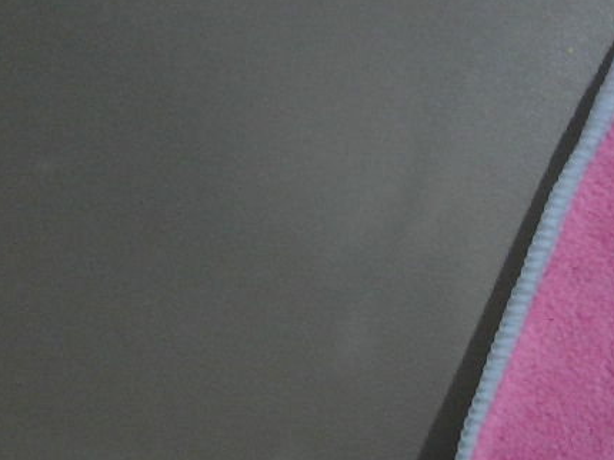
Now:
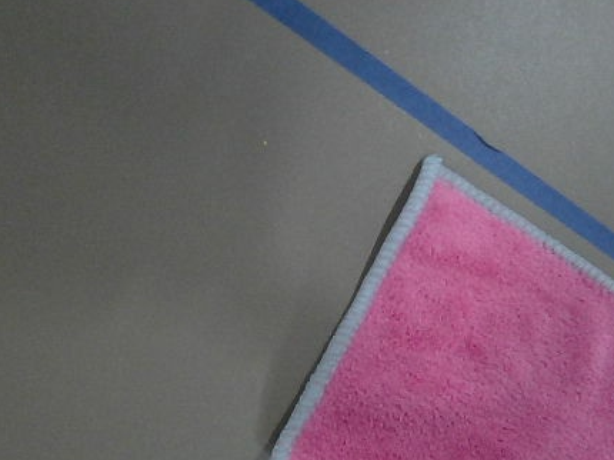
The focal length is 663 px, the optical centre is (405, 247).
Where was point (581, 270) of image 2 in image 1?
out of view
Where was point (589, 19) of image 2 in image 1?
out of view
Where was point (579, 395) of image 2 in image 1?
out of view
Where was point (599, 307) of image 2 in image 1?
out of view
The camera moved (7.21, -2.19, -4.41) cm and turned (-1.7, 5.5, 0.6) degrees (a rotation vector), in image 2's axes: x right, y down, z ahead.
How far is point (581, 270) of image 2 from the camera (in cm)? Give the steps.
Same point in image 1: out of view, so can't triangulate
Depth ≈ 28.1 cm
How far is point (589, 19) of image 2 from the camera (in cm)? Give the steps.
Same point in image 1: out of view, so can't triangulate
Depth ≈ 28.2 cm
